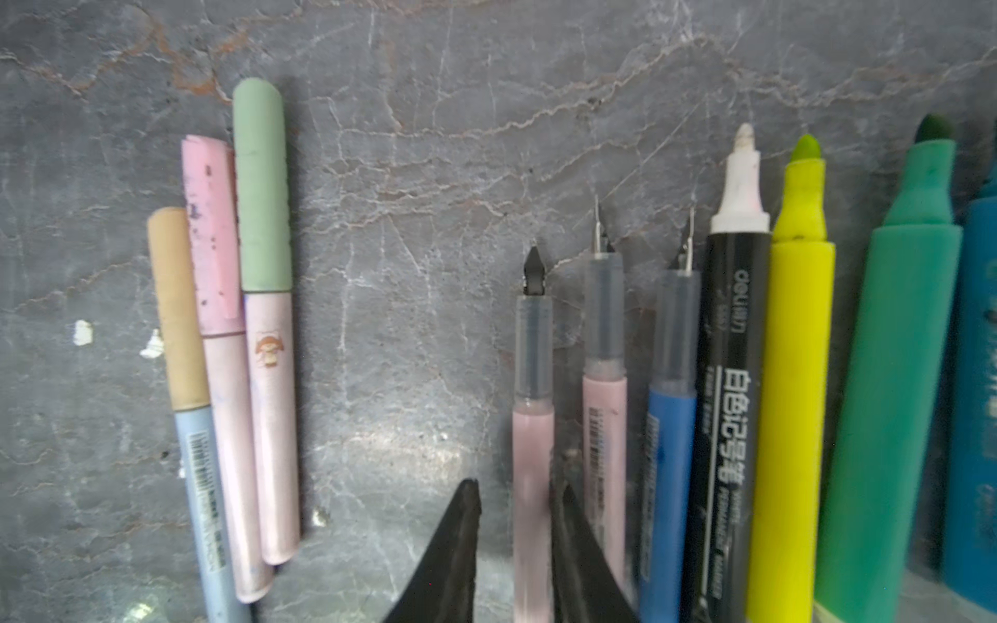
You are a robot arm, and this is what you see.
How far is the uncapped pink pen at <531, 378> from me, looking through this camera? Tell me briefly.

0.097 metres.

what's the side-to-side gap from the fingers to the uncapped pink pen at <531, 378>
Tell me briefly.

0.007 metres right, roughly.

image from the wrist: is it up or down to get on the uncapped pink pen at <531, 378>
Tell me briefly.

Should be up.

